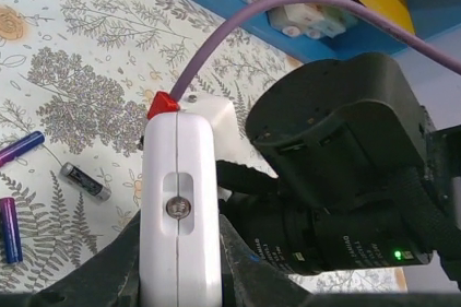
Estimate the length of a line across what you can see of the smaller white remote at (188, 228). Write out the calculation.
Physical size ≈ 1.7 cm
Endpoints: (140, 230), (217, 228)
Size in pixels = √((217 - 140)² + (230 - 228)²) = 77 px
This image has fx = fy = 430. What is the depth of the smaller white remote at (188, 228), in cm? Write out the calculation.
Depth = focal length × physical size / size in pixels = 430 × 1.7 / 77 = 9.5 cm
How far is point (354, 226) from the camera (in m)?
0.222
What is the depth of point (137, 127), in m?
0.390
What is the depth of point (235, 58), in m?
0.543
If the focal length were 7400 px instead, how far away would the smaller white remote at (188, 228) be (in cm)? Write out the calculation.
Depth = focal length × physical size / size in pixels = 7400 × 1.7 / 77 = 163.4 cm
